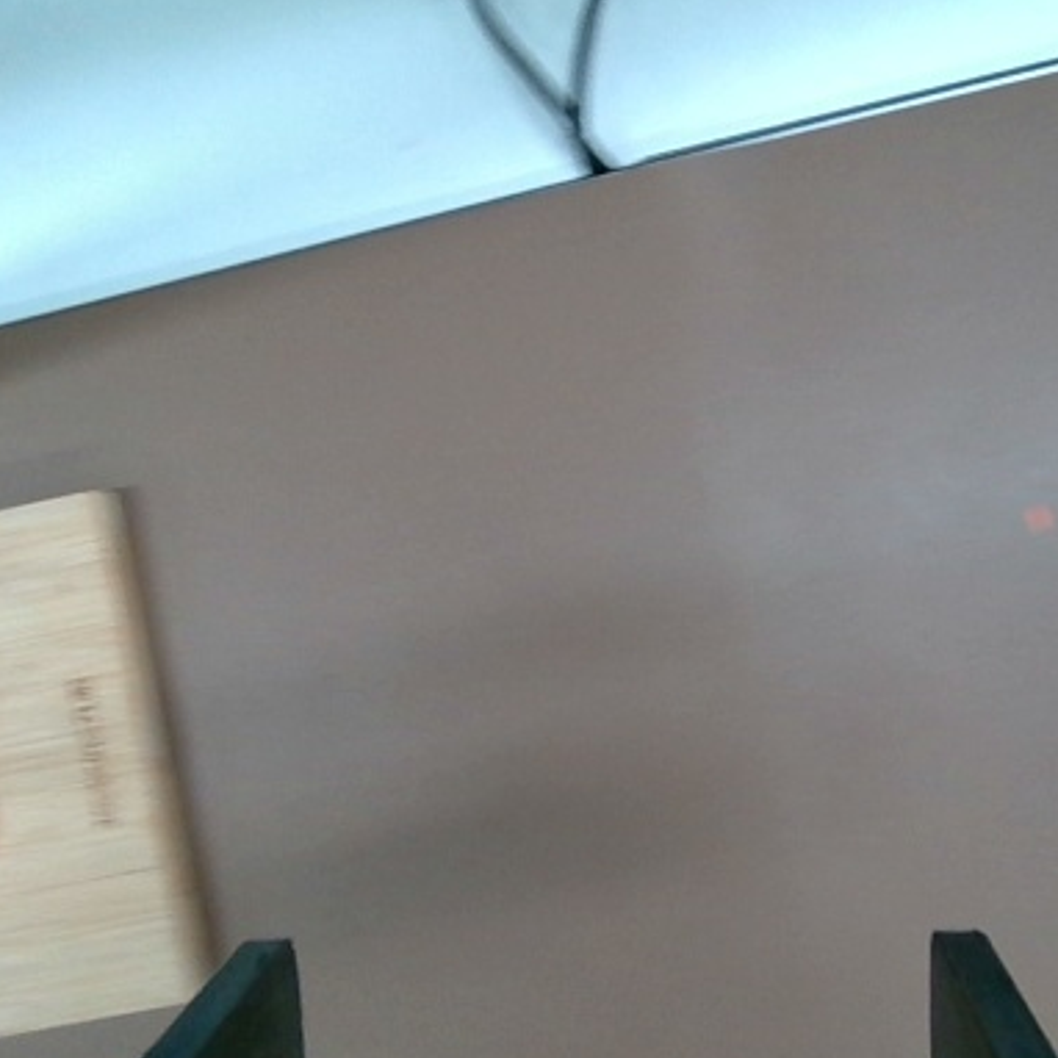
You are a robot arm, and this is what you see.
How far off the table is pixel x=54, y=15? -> 0.0 cm.
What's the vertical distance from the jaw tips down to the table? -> 31.4 cm.
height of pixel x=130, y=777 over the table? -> 1.6 cm.
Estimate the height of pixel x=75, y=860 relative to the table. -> 1.6 cm.
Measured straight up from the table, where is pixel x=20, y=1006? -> 1.5 cm.
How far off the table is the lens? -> 47.7 cm.
